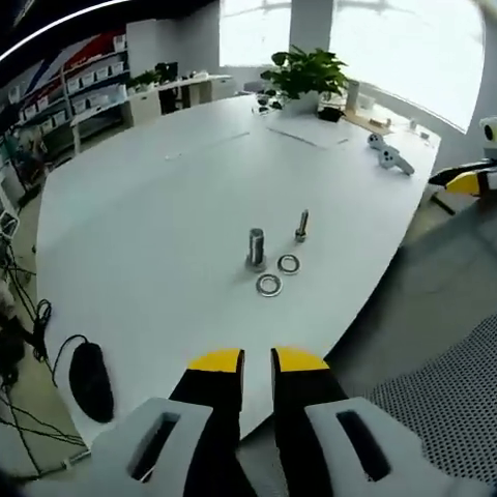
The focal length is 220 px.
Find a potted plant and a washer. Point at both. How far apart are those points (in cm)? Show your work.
Potted plant: pixel (303, 75), depth ≈ 70.8 cm
Washer: pixel (264, 279), depth ≈ 31.1 cm
Offset in the image plane ≈ 83.6 cm
Depth offset = 70.8 - 31.1 = 39.7 cm
Straight-line distance = √(offset in the image plane² + depth offset²) = √(83.6² + 39.7²) = 92.5 cm
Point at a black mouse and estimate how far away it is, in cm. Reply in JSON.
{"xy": [89, 378], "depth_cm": 18.3}
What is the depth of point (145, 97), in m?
1.987
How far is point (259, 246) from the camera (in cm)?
28.7
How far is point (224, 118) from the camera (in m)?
0.793
